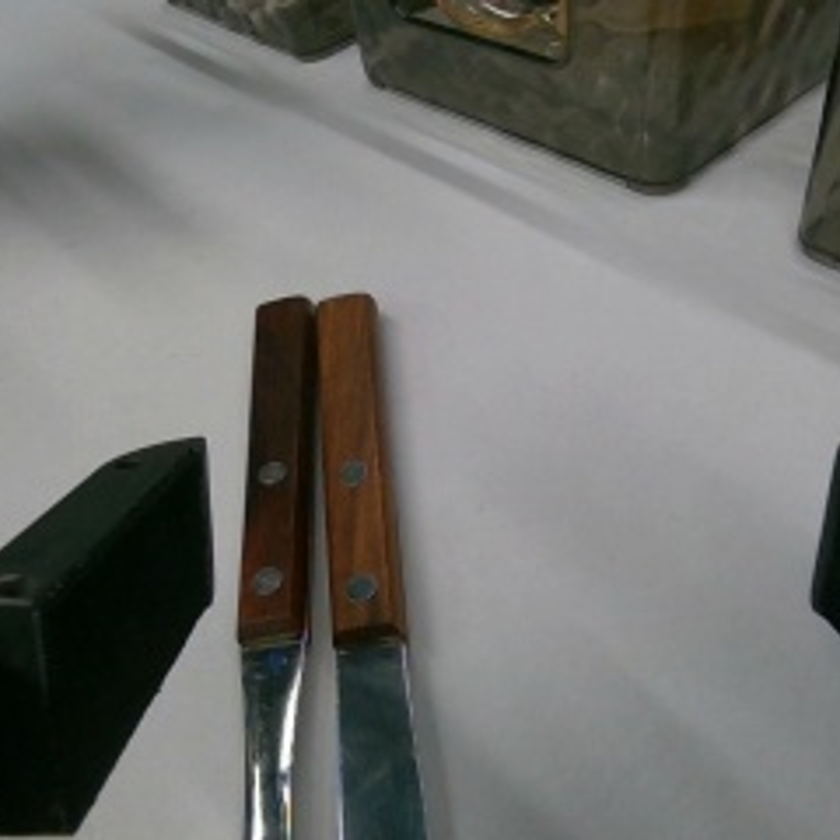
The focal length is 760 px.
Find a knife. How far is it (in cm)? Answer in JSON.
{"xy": [369, 603], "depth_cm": 14.0}
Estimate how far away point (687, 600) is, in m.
0.139
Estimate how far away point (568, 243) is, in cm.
21.5
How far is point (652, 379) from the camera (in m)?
0.176
